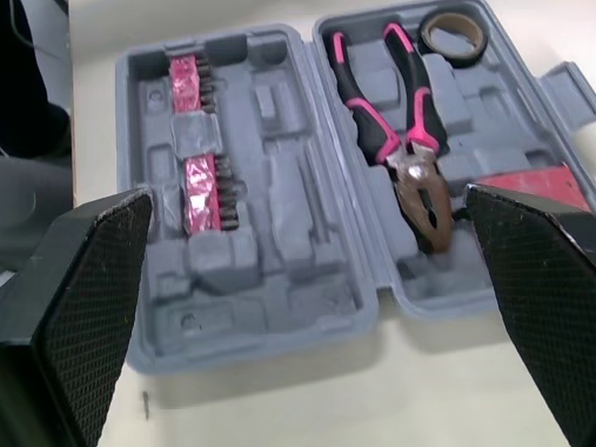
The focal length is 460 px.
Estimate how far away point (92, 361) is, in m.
0.068
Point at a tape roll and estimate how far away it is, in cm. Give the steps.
Position in the image: (449, 20)
Endpoints: (423, 21), (484, 52)
Size in pixels = √((484 − 423)² + (52 − 21)²) = 68 px
Real size ≈ 4.4 cm
Distance = focal length × real size ÷ size in pixels = 460 × 4.4 ÷ 68 = 29.8 cm
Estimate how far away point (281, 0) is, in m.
0.350
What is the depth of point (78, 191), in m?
0.281
